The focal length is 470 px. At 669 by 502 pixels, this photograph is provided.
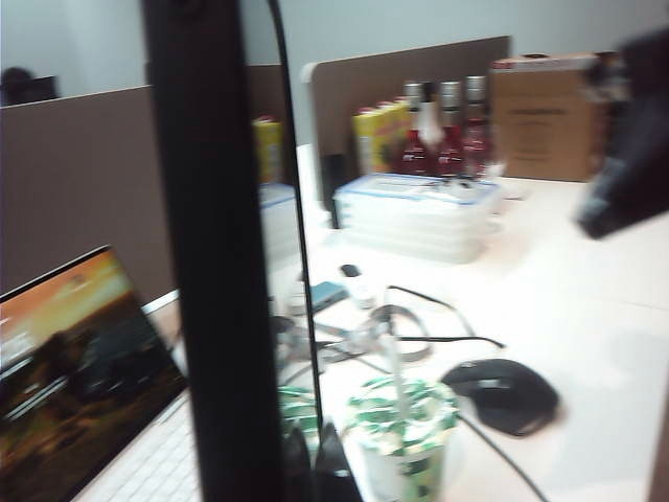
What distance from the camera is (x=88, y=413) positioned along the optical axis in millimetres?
476

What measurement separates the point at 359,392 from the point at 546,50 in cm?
192.0

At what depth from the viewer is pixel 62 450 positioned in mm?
447

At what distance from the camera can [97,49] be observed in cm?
418.2

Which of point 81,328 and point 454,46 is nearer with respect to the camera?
point 81,328

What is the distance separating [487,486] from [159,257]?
57.2 centimetres

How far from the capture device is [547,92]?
112.1 centimetres

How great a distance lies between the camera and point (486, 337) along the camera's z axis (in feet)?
2.023

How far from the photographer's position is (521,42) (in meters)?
1.936

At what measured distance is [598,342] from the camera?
1.912 feet

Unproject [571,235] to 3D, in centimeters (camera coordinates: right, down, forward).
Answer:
(41.9, -3.0, 87.8)

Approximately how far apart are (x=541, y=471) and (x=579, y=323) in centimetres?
25.7

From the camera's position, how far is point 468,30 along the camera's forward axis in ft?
6.672

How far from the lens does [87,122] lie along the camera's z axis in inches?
25.23

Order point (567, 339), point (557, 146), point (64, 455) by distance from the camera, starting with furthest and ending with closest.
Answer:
point (557, 146) > point (567, 339) > point (64, 455)

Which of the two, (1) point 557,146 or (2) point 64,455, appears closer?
(2) point 64,455

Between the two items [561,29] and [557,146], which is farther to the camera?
[561,29]

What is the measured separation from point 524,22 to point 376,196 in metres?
1.473

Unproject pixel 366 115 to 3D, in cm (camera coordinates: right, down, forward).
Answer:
(5.0, -29.9, 103.7)

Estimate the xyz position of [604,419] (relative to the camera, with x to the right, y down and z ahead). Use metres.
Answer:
(0.258, 0.166, 0.471)

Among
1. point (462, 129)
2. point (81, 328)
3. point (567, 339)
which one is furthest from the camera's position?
point (462, 129)

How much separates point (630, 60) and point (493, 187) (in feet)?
2.149

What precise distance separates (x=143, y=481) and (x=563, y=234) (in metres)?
0.781
